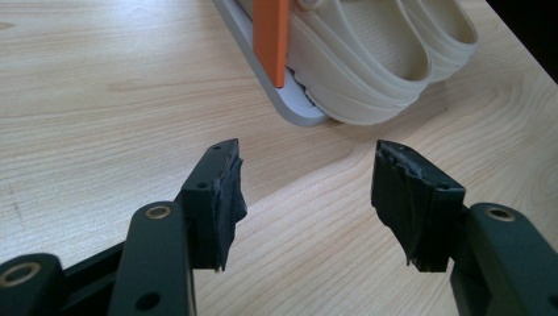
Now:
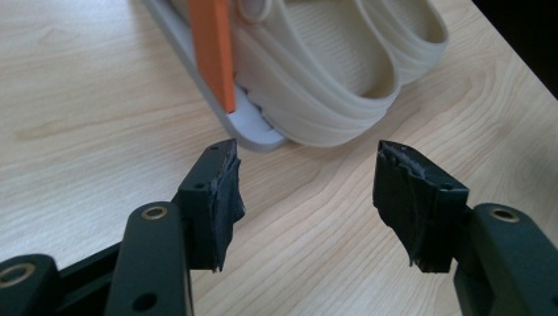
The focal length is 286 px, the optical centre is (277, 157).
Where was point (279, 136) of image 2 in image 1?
[320, 112]
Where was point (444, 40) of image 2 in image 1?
[474, 41]
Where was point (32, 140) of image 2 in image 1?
[119, 91]
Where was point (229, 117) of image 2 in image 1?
[278, 92]
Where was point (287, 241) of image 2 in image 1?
[322, 204]
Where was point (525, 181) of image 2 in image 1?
[550, 187]
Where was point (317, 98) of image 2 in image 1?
[360, 75]
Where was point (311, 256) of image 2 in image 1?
[343, 219]
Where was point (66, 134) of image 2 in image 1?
[145, 91]
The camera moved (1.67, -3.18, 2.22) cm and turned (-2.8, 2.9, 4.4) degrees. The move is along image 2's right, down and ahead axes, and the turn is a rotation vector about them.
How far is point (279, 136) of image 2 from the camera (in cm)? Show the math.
Match in image 1: (320, 112)
Lens distortion: small
With the camera's turn undone = (320, 112) rotated by (2.8, -2.9, -4.4) degrees = (302, 95)
Shift in y = 95 - 136 = -41 px
Pixels from centre = 95 - 157 = -62 px
Depth = (focal length * move down - pixels from centre * move ahead) / shift = (286 * (-3.18) - (-62) * 2.22) / (-41) = (-909.48 - (-137.64)) / (-41) = -771.84 / (-41) = 18.8 cm
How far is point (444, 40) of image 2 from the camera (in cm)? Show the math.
Match in image 1: (474, 41)
Lens distortion: small
With the camera's turn undone = (474, 41) rotated by (2.8, -2.9, -4.4) degrees = (448, 14)
Shift in y = 14 - 40 = -26 px
Pixels from centre = 14 - 157 = -143 px
Depth = (focal length * move down - pixels from centre * move ahead) / shift = (286 * (-3.18) - (-143) * 2.22) / (-26) = (-909.48 - (-317.46)) / (-26) = -592.02 / (-26) = 22.8 cm
